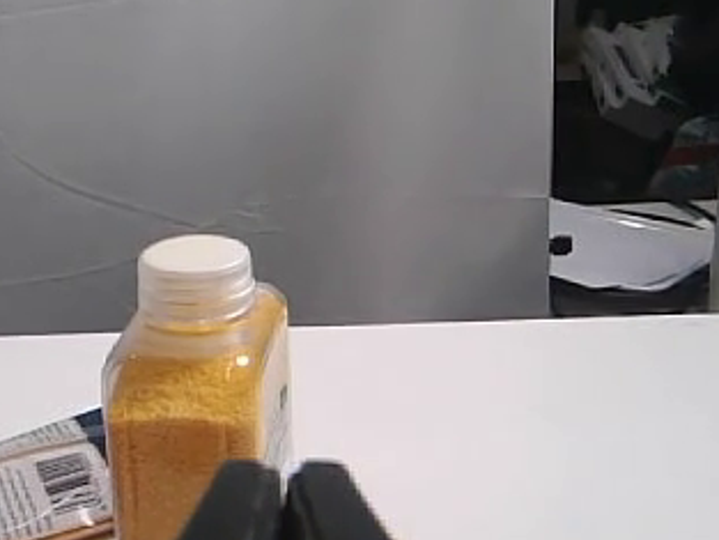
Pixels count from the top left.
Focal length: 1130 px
How far does the surface at x=313, y=394 sit from the surface at x=364, y=210?
A. 17 centimetres B. 38 centimetres C. 56 centimetres D. 26 centimetres
=> B
Would you say the surface at x=380, y=152 lies more than 60 centimetres from where the camera is?
A. No B. Yes
=> B
How far does the camera sit from the surface at x=389, y=219?
A. 98 centimetres B. 53 centimetres
=> A
Let me know the depth of the surface at x=364, y=210.
A. 191 centimetres B. 98 centimetres
=> B
By what amount is the surface at x=49, y=230 deeper than the surface at x=313, y=394?
A. 23 centimetres B. 14 centimetres C. 38 centimetres D. 9 centimetres
=> C
What depth does the camera see the surface at x=368, y=118 at?
A. 95 centimetres B. 168 centimetres C. 531 centimetres D. 299 centimetres
=> A
What's the depth to the surface at x=244, y=74?
A. 94 centimetres B. 66 centimetres C. 47 centimetres D. 133 centimetres
=> A
Estimate how far the surface at x=49, y=230 lies from the surface at x=244, y=74 in the physical scene.
A. 9 centimetres B. 15 centimetres C. 24 centimetres
=> C
